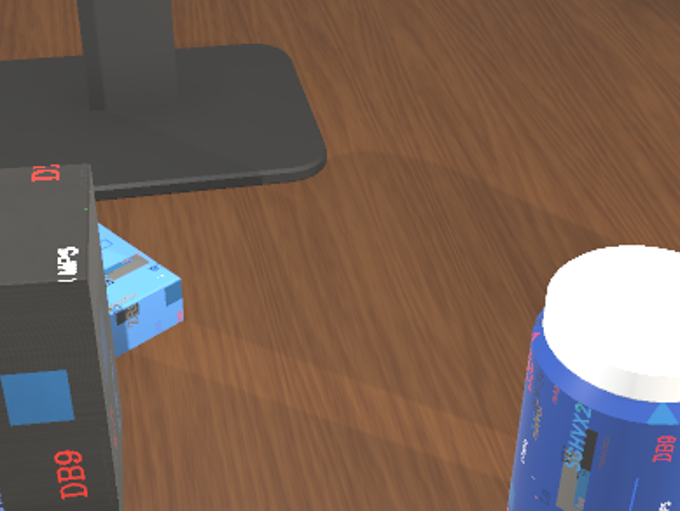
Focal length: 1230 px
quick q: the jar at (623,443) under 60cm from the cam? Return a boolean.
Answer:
True
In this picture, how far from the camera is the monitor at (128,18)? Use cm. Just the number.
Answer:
75.6
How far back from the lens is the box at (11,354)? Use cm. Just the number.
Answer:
45.1
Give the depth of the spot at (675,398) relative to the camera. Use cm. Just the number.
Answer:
38.9
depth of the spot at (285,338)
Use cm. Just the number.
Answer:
62.2
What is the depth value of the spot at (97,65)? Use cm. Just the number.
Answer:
76.9
